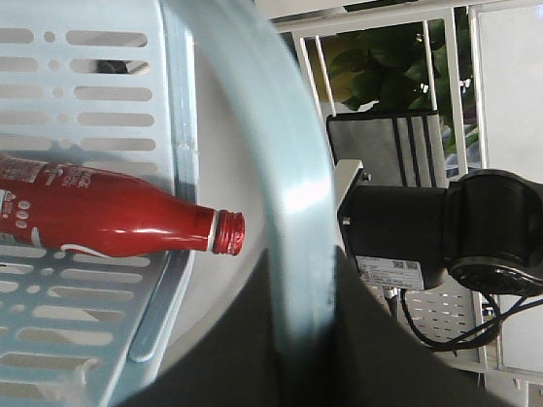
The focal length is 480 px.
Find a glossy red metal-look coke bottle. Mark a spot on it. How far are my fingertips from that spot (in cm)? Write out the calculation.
Where the fingertips would meet: pixel (300, 278), depth ≈ 12.0 cm
Glossy red metal-look coke bottle: pixel (106, 214), depth ≈ 26.6 cm
Forward = object depth - fingertip depth = 26.6 - 12.0 = 14.6 cm
Right of the fingertips ≈ -10.6 cm
Down from the fingertips ≈ 0.1 cm
Straight-line distance = sqrt(forward^2 + right^2 + down^2) = sqrt(14.6^2 + (-10.6)^2 + 0.1^2) = 18.0 cm
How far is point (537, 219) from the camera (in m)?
0.40
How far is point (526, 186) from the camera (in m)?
0.41
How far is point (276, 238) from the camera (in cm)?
8.1
